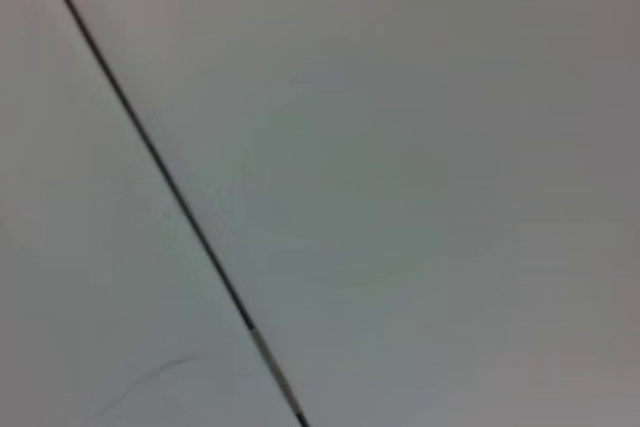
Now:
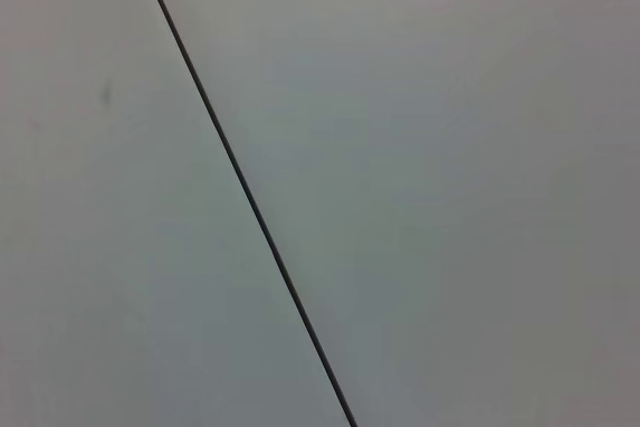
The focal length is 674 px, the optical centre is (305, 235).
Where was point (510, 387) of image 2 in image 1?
[358, 166]
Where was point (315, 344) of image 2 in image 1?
[141, 131]
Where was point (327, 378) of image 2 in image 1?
[158, 168]
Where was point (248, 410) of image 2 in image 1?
[65, 208]
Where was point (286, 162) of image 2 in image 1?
out of view
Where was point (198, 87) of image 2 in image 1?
out of view
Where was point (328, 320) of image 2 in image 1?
[155, 101]
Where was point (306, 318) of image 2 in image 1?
[128, 100]
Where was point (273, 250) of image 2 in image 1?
[80, 19]
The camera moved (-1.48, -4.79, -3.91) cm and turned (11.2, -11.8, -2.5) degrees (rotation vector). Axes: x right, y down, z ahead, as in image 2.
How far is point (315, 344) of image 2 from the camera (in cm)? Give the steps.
Match in image 1: (141, 131)
Lens distortion: small
Without the rotation = (141, 131) rotated by (-11.2, 11.8, 2.5) degrees = (286, 261)
Disparity in y = 261 − 344 = -83 px
Pixels from centre = 261 − 235 = 26 px
Depth = (focal length × move down − pixels from centre × move ahead) / disparity = (674 × (-4.79) − 26 × (-3.91)) / (-83) = (-3228.46 − (-101.66)) / (-83) = -3126.8 / (-83) = 37.7 cm
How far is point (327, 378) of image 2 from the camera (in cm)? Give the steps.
Match in image 1: (158, 168)
Lens distortion: small
Without the rotation = (158, 168) rotated by (-11.2, 11.8, 2.5) degrees = (300, 297)
Disparity in y = 297 − 378 = -81 px
Pixels from centre = 297 − 235 = 62 px
Depth = (focal length × move down − pixels from centre × move ahead) / disparity = (674 × (-4.79) − 62 × (-3.91)) / (-81) = (-3228.46 − (-242.42)) / (-81) = -2986.04 / (-81) = 36.9 cm
